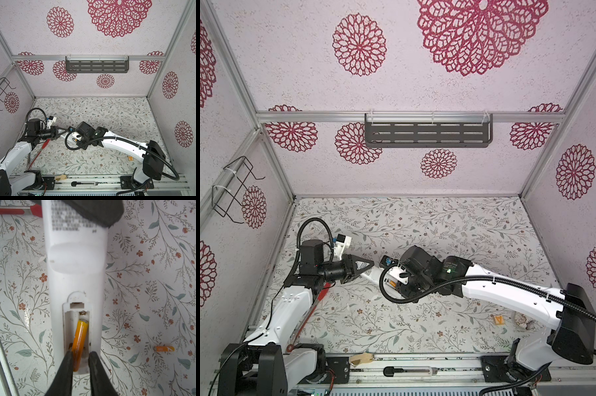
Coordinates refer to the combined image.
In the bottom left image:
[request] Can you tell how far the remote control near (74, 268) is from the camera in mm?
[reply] approx. 81 mm
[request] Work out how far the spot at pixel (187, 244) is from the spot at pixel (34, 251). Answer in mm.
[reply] approx. 402 mm
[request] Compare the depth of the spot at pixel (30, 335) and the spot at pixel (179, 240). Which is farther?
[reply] the spot at pixel (179, 240)
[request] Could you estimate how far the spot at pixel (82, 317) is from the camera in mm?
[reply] approx. 97 mm
